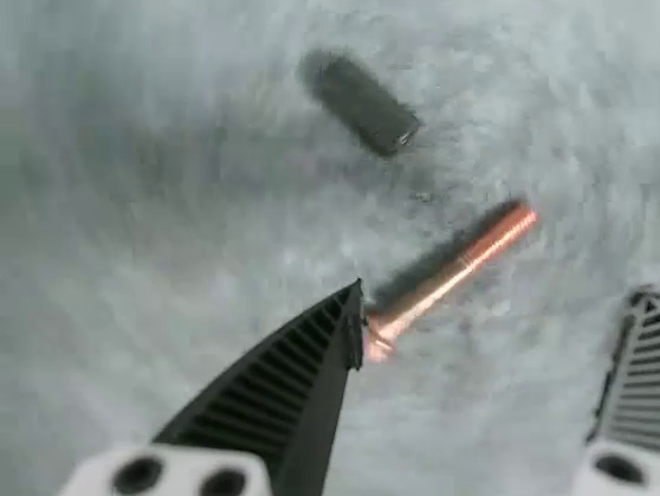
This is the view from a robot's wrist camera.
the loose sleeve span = 0.047 m
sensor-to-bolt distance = 0.179 m
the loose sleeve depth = 0.174 m
